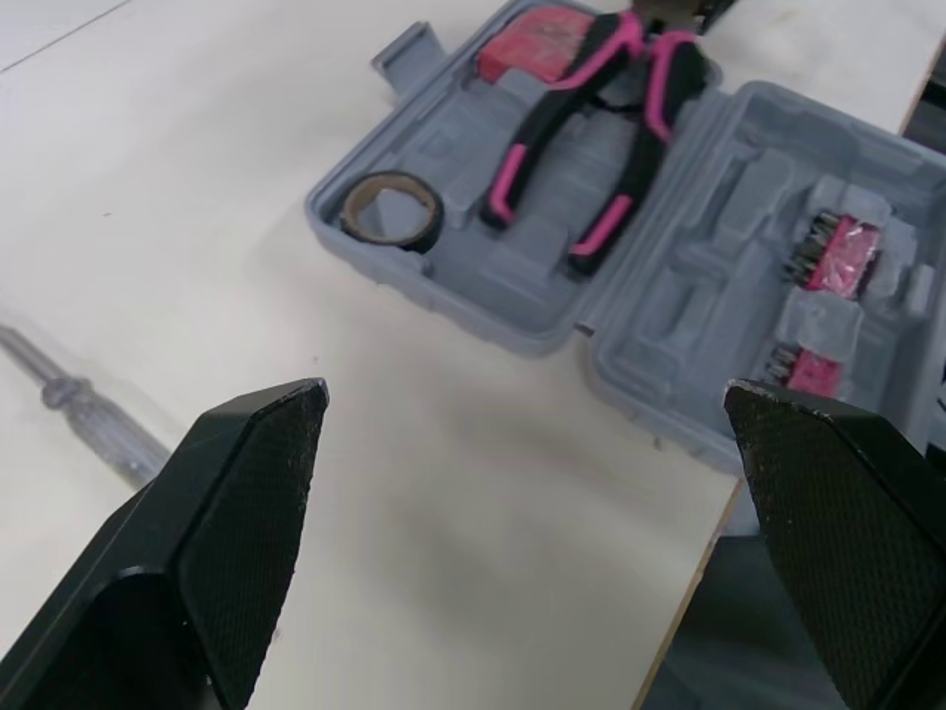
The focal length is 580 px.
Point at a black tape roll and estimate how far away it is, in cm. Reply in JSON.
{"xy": [362, 193], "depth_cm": 24.9}
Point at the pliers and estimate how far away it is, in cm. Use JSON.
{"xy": [612, 45], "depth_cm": 23.2}
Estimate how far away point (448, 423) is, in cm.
21.4
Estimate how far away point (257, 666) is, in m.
0.071
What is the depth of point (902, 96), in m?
0.329
